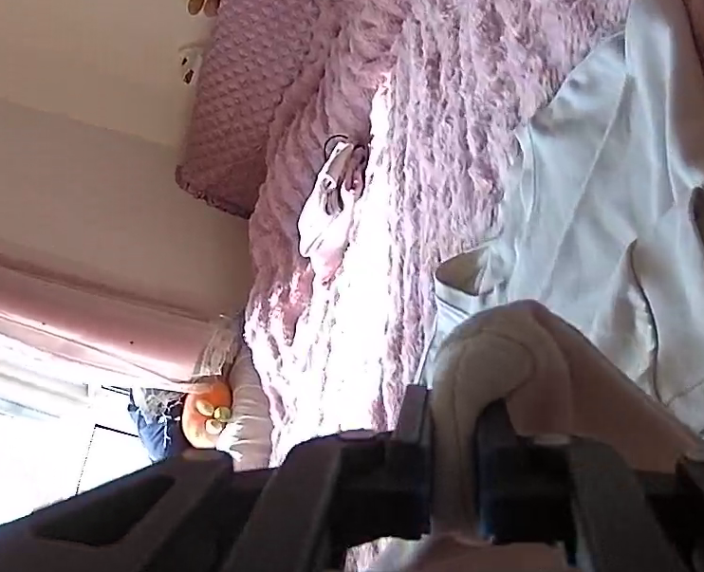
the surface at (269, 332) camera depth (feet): 6
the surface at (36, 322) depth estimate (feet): 6
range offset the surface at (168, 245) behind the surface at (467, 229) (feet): 5
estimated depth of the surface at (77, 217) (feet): 8
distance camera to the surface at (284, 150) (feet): 7
